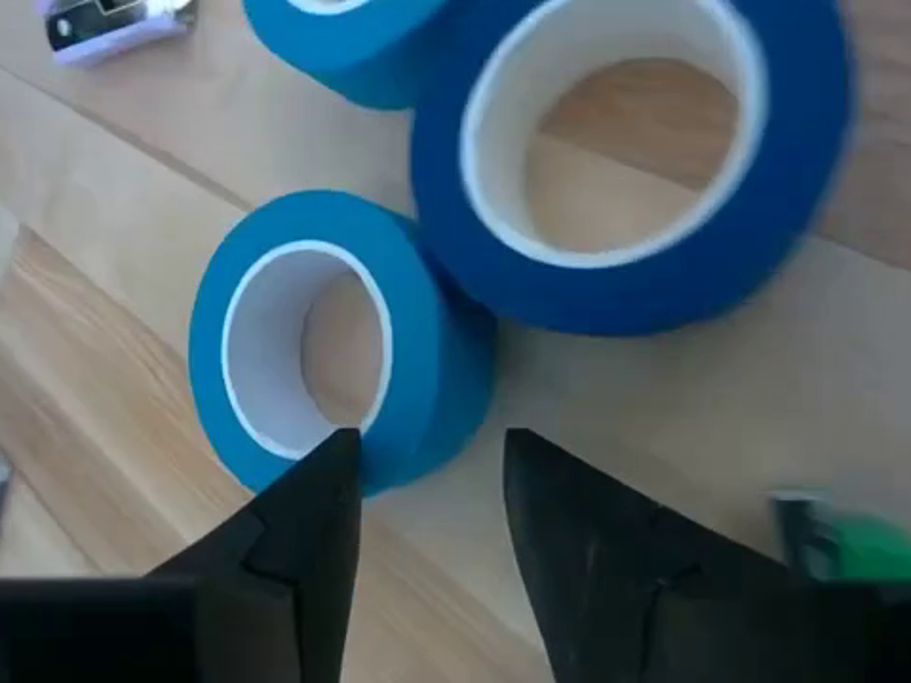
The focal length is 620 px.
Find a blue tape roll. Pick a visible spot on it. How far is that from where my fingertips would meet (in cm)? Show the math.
Where the fingertips would meet: pixel (437, 454), depth ~ 11.0 cm
Blue tape roll: pixel (657, 284), depth ~ 8.5 cm
Forward = object depth - fingertip depth = 8.5 - 11.0 = -2.5 cm
Right of the fingertips ~ 2.8 cm
Down from the fingertips ~ -2.8 cm
Total distance = sqrt(forward**2 + right**2 + down**2) = sqrt((-2.5)**2 + 2.8**2 + (-2.8)**2) = 4.7 cm
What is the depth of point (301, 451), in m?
0.120
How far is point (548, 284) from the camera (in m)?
0.093
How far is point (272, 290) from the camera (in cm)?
12.9
